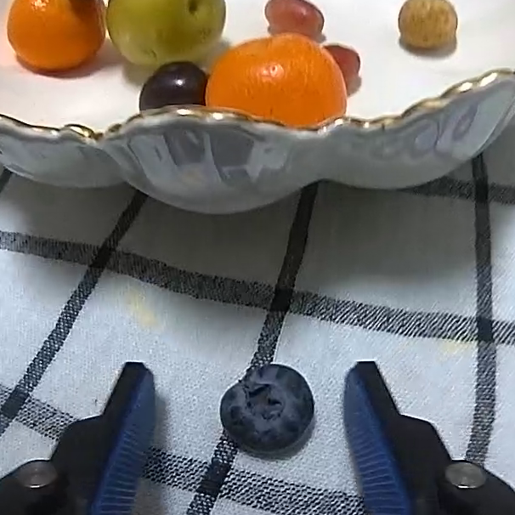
Stitching this image onto the right end of a panorama, would the green fruit at (167, 7) sit nearer the stitch line than the far edge?
A: no B: yes
Answer: B
Would the green fruit at (167, 7) be right of centre in a horizontally flipped copy of this image?
A: yes B: no
Answer: A
Would the blueberry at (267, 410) need a longer hook than the green fruit at (167, 7) to pull it in to the camera?
A: yes B: no
Answer: B
Which has less clearance from the photo's bottom edge, the blueberry or the green fruit at (167, 7)?
A: the green fruit B: the blueberry
Answer: B
If you moved straight from the lens to each object at the same pace, which trip, to the blueberry or the green fruit at (167, 7), would be quicker?
A: the green fruit B: the blueberry
Answer: B
